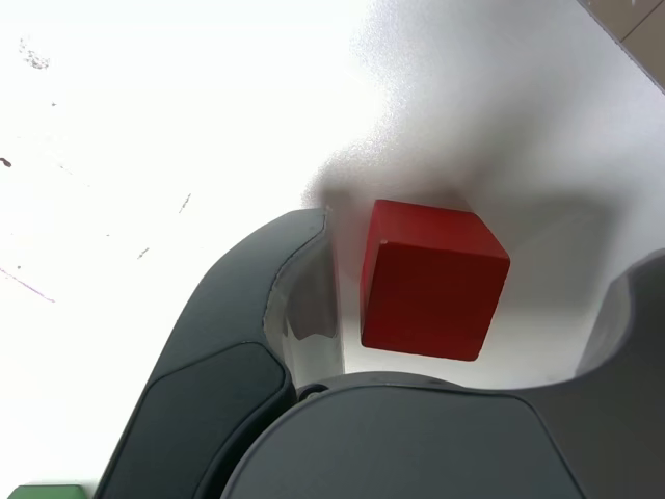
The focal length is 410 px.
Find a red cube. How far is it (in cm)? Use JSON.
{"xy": [434, 267], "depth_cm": 12.1}
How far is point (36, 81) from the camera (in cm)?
14.2
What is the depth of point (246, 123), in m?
0.14
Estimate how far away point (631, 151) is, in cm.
14.1
